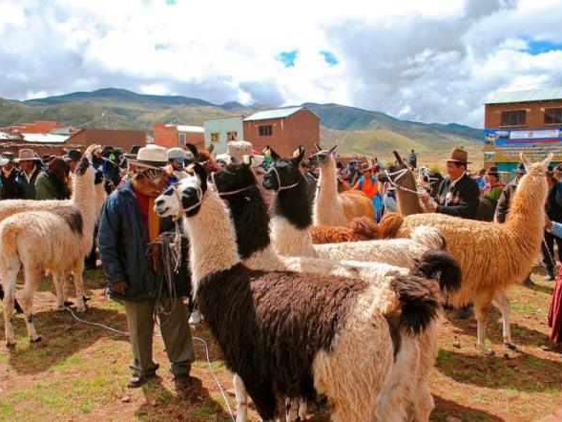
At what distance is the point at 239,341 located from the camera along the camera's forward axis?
242 centimetres

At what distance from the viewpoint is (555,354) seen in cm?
444

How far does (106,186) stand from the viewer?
28.0 ft

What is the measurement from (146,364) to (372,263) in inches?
92.3

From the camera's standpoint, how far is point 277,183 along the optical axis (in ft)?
13.3

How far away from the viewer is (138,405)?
348 centimetres

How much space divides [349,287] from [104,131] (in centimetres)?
4204

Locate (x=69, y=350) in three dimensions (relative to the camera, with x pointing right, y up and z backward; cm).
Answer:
(-247, -163, -465)

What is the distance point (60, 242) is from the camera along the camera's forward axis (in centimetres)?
536

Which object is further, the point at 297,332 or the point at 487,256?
the point at 487,256

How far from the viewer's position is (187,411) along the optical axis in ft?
11.1

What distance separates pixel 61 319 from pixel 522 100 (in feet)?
139

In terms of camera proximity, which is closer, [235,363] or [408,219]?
[235,363]

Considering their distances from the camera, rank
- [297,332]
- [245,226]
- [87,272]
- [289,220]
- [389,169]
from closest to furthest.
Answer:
1. [297,332]
2. [245,226]
3. [289,220]
4. [389,169]
5. [87,272]

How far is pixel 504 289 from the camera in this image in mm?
4661

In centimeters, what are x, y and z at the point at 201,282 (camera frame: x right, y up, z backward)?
(-55, -50, -279)

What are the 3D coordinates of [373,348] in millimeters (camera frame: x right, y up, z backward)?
(458, -683, -1973)

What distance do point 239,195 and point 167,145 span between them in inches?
2083

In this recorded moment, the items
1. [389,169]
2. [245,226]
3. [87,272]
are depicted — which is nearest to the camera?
[245,226]

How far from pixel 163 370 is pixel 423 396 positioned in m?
2.62

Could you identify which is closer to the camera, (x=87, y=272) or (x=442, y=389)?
(x=442, y=389)

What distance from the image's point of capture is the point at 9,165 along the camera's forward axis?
8.94 metres

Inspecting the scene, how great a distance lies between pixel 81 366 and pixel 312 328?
3.33m
